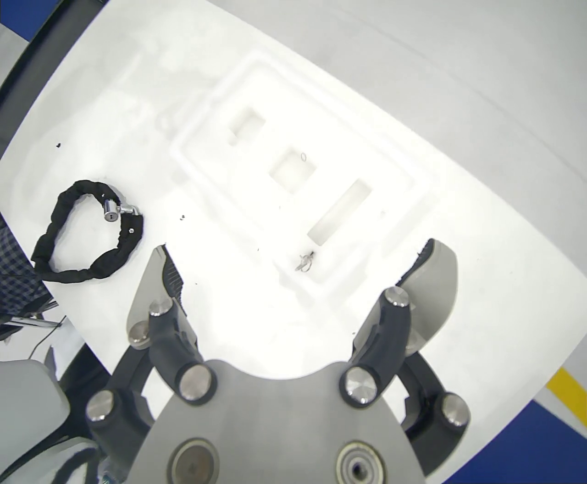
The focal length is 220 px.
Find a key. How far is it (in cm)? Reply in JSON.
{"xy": [304, 262], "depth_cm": 27.7}
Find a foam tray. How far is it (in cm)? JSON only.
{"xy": [366, 151], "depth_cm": 27.4}
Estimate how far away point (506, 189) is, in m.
0.26
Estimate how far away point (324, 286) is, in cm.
26.9
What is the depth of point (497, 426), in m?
0.25
